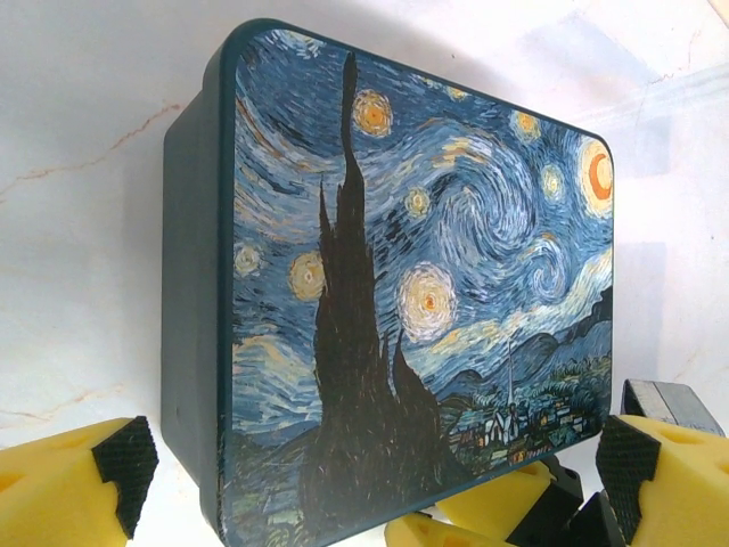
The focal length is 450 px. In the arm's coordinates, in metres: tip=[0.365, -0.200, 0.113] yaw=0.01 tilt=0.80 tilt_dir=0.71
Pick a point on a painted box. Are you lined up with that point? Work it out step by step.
Painted box: at (388, 238)
Where the gripper would land if it went straight down: (315, 415)
Error right in the picture ≈ 0.022 m
Error up in the picture ≈ 0.045 m
Picture right, in the arm's axes = (cos(yaw), sin(yaw)) = (cos(0.01), sin(0.01)) = (1.000, 0.010)
Picture up, in the arm's axes = (-sin(yaw), cos(yaw)) = (-0.010, 1.000)
Move = error right × picture right + error up × picture up = 0.022 × (1.000, 0.010) + 0.045 × (-0.010, 1.000) = (0.022, 0.045) m
Target = tip + move = (0.365, -0.200) + (0.022, 0.045) = (0.387, -0.155) m
Distance to move = √(0.022² + 0.045²) = 0.050 m
Lined up (within 0.02 m)? 0.050 ≥ 0.02, so no
